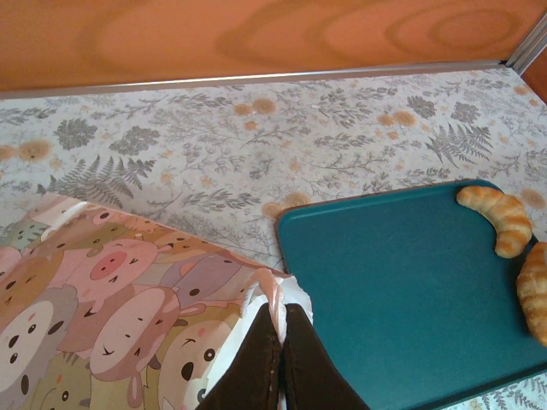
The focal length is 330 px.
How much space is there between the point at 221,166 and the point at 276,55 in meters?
0.27

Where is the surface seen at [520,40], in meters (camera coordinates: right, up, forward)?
(0.570, 0.378, 0.762)

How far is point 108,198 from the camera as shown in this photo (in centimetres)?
44.8

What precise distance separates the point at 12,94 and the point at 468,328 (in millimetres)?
743

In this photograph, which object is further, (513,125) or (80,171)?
(513,125)

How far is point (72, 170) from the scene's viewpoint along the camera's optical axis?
0.46 meters

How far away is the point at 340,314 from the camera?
1.318 ft

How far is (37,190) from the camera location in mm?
440

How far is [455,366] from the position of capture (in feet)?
1.27

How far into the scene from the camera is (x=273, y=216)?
468mm

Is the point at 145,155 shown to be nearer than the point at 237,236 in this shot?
No

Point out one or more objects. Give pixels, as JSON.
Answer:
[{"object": "paper bag", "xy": [128, 299]}]

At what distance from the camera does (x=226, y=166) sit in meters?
0.50

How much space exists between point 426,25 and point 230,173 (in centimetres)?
51.2

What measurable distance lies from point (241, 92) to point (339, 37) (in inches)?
8.77

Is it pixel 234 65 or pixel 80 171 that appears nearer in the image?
pixel 80 171

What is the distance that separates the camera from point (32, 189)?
0.44 meters

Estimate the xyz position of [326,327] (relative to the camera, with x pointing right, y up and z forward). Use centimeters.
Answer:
(6.2, -14.5, 39.2)
